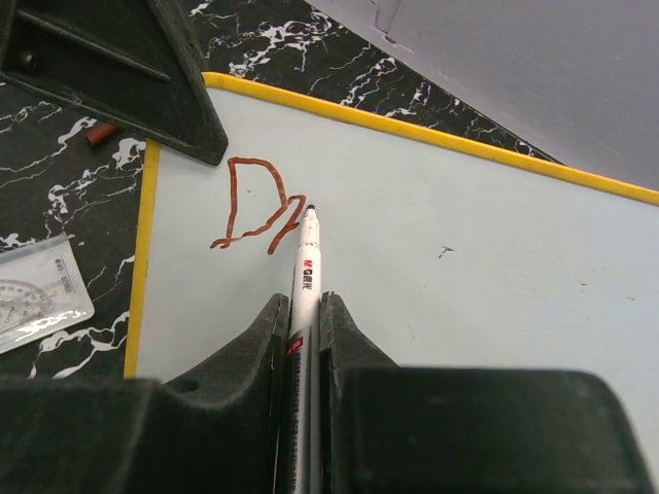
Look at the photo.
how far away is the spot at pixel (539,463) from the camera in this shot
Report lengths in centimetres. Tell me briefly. The range from the camera to the spot at pixel (539,463) is 3.0 cm.
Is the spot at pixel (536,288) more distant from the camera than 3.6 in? yes
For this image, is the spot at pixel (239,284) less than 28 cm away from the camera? yes
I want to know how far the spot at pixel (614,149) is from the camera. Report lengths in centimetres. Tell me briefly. From where the picture was taken, the spot at pixel (614,149) is about 55.5 cm away.
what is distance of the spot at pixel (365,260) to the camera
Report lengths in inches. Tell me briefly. In camera coordinates, the spot at pixel (365,260) has a depth of 8.4 in.
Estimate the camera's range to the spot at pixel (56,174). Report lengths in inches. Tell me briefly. The z-distance from the camera to the spot at pixel (56,174) is 15.9 in.
